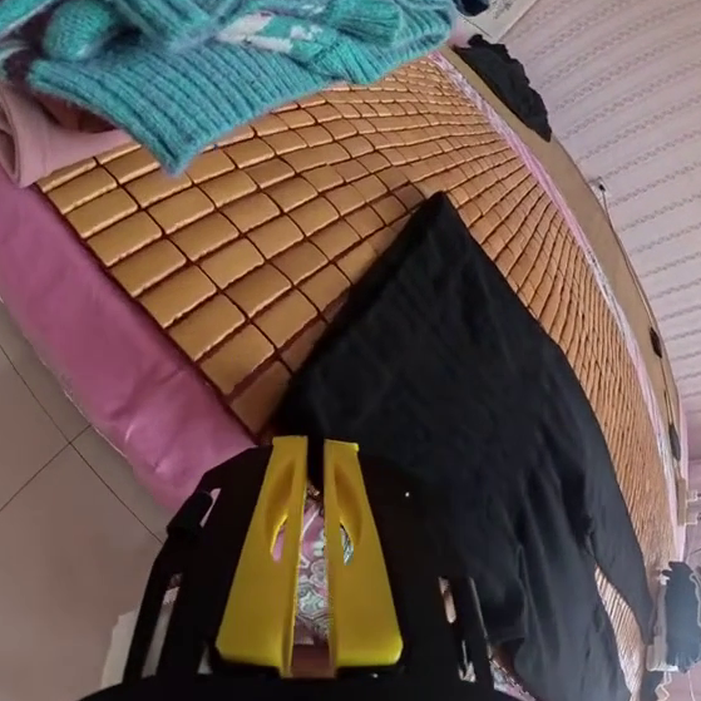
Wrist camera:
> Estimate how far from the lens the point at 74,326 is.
It's about 17.6 cm away.
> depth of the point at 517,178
69.0 cm from the camera.
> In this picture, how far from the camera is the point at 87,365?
Roughly 17.8 cm from the viewpoint.
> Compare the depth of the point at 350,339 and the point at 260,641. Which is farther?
The point at 350,339, I'd say.
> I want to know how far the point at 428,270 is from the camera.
It's roughly 32.3 cm from the lens.
